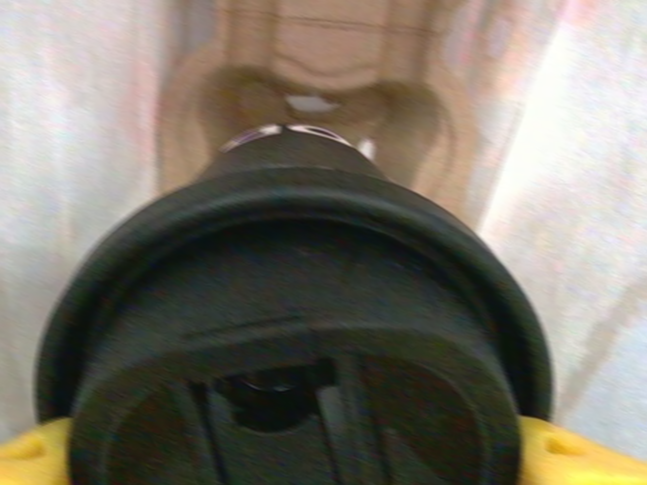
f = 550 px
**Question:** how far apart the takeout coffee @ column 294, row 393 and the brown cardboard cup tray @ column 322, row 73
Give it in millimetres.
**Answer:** 167 millimetres.

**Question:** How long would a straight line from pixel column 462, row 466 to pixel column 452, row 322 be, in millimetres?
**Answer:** 22 millimetres.

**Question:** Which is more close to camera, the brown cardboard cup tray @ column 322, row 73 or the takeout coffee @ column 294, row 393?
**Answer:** The takeout coffee.

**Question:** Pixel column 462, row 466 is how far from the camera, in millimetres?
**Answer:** 80 millimetres.

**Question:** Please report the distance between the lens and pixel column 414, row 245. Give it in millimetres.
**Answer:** 82 millimetres.

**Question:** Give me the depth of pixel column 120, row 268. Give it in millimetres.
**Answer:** 78 millimetres.

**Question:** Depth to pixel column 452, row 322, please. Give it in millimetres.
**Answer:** 74 millimetres.

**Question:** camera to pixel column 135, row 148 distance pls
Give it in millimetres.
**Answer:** 226 millimetres.

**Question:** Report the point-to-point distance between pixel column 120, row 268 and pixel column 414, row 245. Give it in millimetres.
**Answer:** 43 millimetres.

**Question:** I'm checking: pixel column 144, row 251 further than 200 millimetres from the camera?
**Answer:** Nope.

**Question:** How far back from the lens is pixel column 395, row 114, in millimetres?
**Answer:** 232 millimetres.

